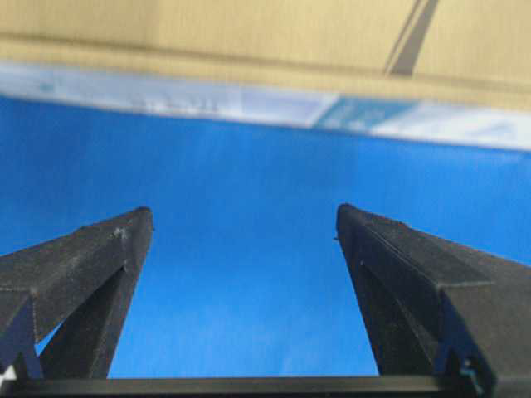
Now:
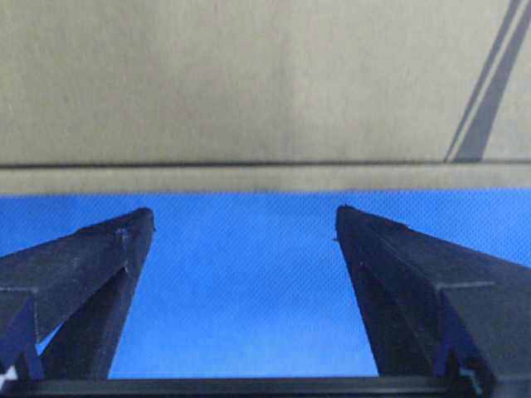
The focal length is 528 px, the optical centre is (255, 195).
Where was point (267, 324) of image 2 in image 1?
[225, 276]
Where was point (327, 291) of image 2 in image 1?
[282, 250]
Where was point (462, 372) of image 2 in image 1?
on the gripper
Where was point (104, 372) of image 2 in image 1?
on the gripper
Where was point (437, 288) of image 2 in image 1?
on the gripper
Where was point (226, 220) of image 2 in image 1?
[201, 176]
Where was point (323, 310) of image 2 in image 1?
[277, 268]
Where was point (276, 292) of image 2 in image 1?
[237, 246]
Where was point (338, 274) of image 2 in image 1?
[294, 235]
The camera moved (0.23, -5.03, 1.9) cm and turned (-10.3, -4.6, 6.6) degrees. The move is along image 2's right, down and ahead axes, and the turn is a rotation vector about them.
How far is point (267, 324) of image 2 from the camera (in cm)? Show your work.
Match in image 1: (225, 276)
Lens distortion: small
With the camera's turn undone = (225, 276) rotated by (10.3, 4.6, -6.6) degrees = (272, 181)
Parallax in y = 181 - 324 = -143 px
Pixels from centre = 181 - 195 = -14 px
Depth = (focal length * move down - pixels from centre * move ahead) / parallax = (528 * (-5.03) - (-14) * 1.9) / (-143) = (-2655.84 - (-26.6)) / (-143) = -2629.24 / (-143) = 18.4 cm
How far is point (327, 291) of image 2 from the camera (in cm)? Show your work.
Match in image 1: (282, 250)
Lens distortion: small
With the camera's turn undone = (282, 250) rotated by (10.3, 4.6, -6.6) degrees = (325, 149)
Parallax in y = 149 - 291 = -142 px
Pixels from centre = 149 - 195 = -46 px
Depth = (focal length * move down - pixels from centre * move ahead) / parallax = (528 * (-5.03) - (-46) * 1.9) / (-142) = (-2655.84 - (-87.4)) / (-142) = -2568.44 / (-142) = 18.1 cm
